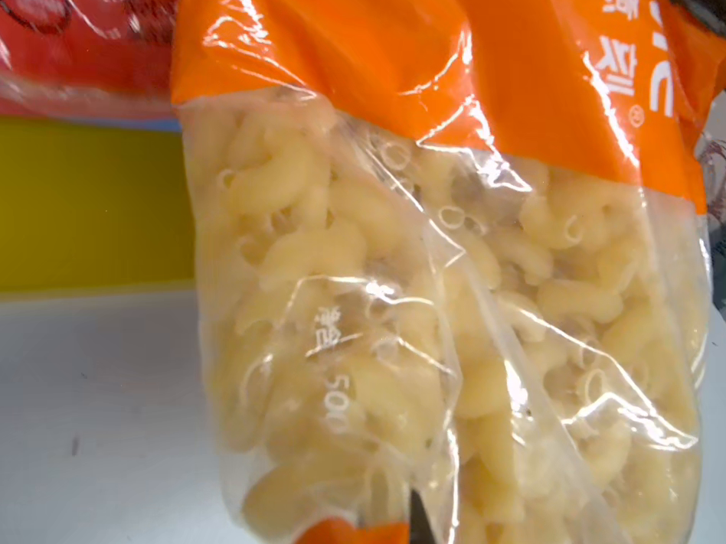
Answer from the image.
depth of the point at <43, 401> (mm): 263
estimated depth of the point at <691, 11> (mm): 134
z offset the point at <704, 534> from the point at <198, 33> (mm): 320
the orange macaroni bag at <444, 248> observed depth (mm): 118
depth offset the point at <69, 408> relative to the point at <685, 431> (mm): 123
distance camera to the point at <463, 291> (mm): 119
